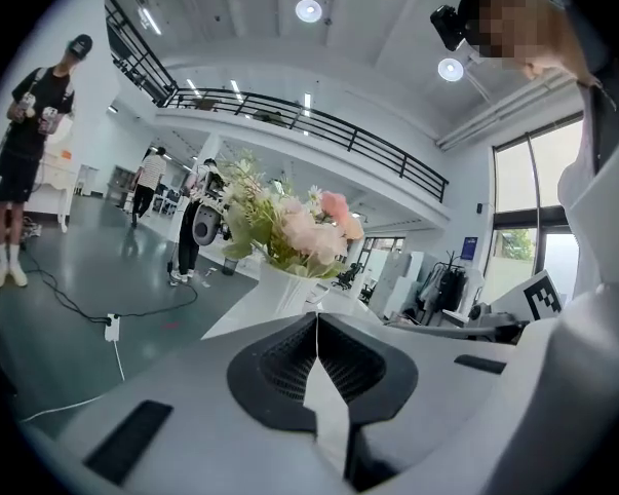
Prompt: Need depth of the spot at pixel <412, 263> from the camera. In m, please.
Response: 3.31 metres

Prompt: What distance separates the spot at pixel <451, 199> from the camera, in m?
Response: 2.83 metres

Prompt: How far apart are the spot at pixel <451, 199> and the spot at pixel <275, 292> in real space, point to point, in m?
Response: 4.52 metres

Prompt: closest to cam between the spot at pixel <427, 222> and the spot at pixel <187, 275>?
Response: The spot at pixel <187, 275>

Prompt: How far does the spot at pixel <298, 218> lie from the point of view of this shot, in m?
Response: 0.16 metres

Prompt: From where this photo was taken, how far away is the spot at pixel <275, 292>, in m?
Response: 0.19 metres

